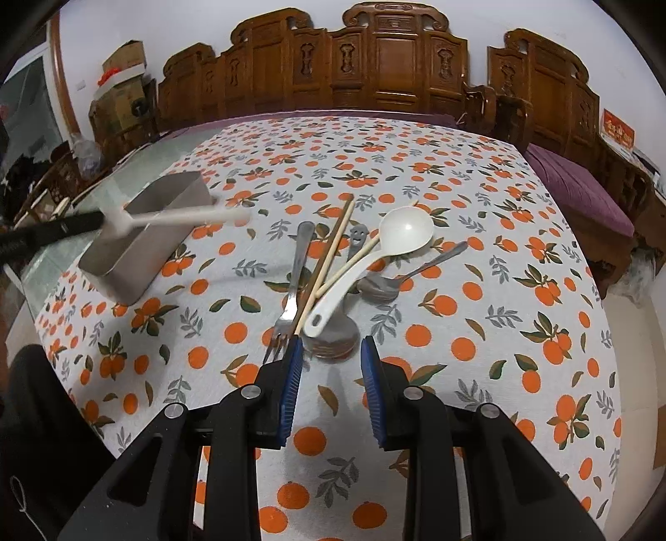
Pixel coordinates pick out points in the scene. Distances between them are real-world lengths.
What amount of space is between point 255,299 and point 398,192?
0.23m

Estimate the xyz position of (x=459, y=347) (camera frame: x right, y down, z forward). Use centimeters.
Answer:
(10.0, 5.2, 17.8)

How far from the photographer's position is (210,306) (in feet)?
0.73

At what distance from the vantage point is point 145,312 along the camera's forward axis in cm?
22.3

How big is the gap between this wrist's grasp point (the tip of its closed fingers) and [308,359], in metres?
0.06

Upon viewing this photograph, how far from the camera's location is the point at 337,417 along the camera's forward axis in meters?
0.15

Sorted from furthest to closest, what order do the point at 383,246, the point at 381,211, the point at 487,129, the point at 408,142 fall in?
the point at 487,129, the point at 408,142, the point at 381,211, the point at 383,246

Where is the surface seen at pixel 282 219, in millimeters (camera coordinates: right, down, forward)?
(-59, -74, 299)

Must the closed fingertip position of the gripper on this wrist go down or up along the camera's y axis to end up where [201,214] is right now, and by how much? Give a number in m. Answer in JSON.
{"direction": "up", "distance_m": 0.086}

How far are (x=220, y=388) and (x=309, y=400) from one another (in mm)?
70

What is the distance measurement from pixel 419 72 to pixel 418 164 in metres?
0.97

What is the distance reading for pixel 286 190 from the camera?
0.34 meters

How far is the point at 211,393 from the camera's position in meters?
0.17

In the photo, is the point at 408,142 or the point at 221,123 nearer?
the point at 408,142

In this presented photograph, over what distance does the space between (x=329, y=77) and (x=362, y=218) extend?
120.6cm

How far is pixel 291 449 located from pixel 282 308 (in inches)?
4.54

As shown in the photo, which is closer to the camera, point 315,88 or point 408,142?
point 408,142

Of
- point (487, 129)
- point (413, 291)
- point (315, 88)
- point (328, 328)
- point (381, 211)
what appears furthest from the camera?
point (315, 88)

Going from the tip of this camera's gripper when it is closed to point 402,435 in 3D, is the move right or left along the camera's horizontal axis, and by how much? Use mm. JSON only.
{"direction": "right", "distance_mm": 20}

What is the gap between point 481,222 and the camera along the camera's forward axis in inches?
10.71

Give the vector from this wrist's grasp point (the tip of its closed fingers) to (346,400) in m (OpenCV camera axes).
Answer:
(0.009, 0.046, 0.033)

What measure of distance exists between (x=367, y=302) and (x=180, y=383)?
17.4cm

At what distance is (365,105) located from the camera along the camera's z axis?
1.05 meters

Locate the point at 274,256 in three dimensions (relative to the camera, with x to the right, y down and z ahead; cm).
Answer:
(-5.9, -2.5, 25.9)

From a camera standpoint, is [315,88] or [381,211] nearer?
[381,211]

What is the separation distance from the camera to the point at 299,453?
0.14 meters

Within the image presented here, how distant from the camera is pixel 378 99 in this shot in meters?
1.01
